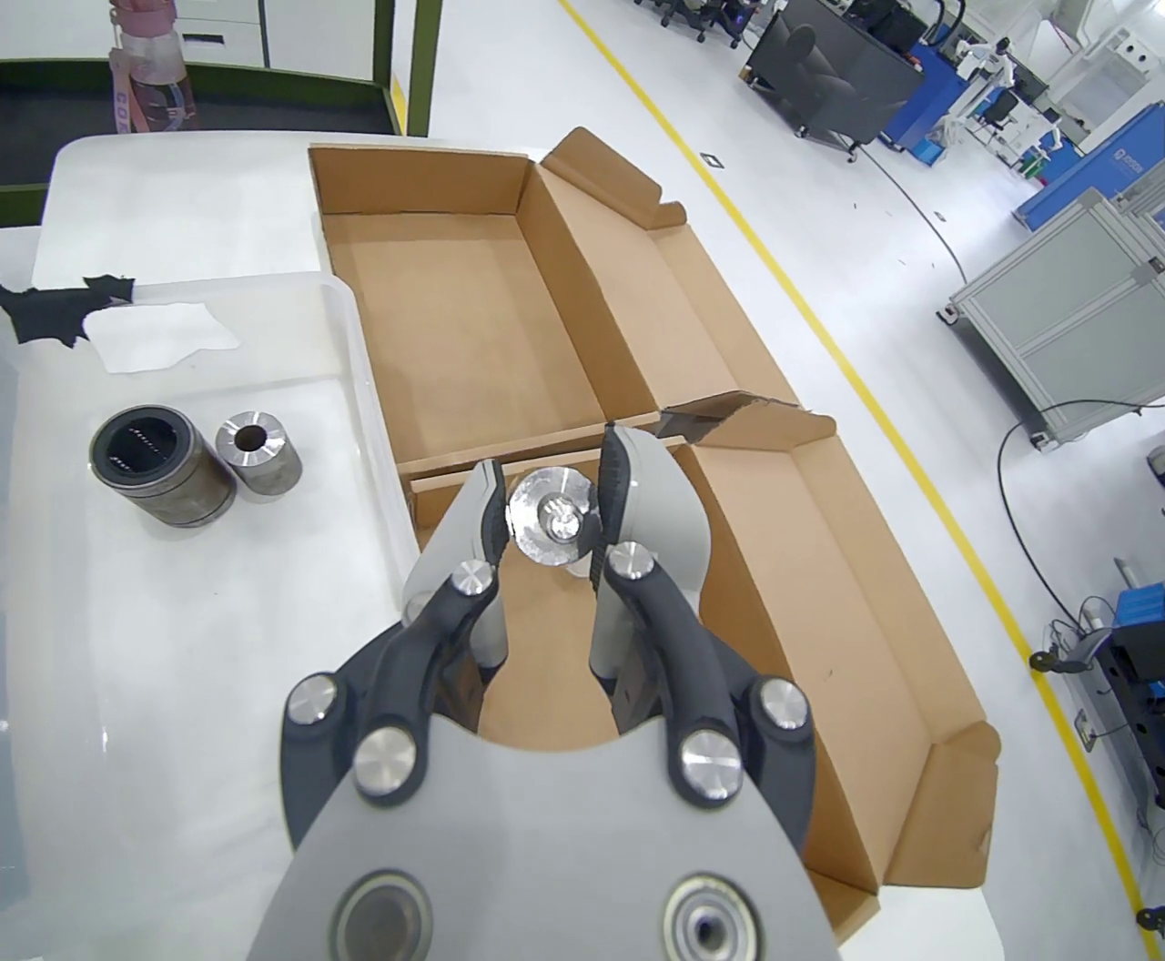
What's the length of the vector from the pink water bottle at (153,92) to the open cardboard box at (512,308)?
roughly 66.5 cm
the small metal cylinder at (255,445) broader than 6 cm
no
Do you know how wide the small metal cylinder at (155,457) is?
roughly 5.0 cm
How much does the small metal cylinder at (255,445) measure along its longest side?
roughly 5.8 cm
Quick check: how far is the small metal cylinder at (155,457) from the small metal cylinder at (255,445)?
roughly 5.8 cm
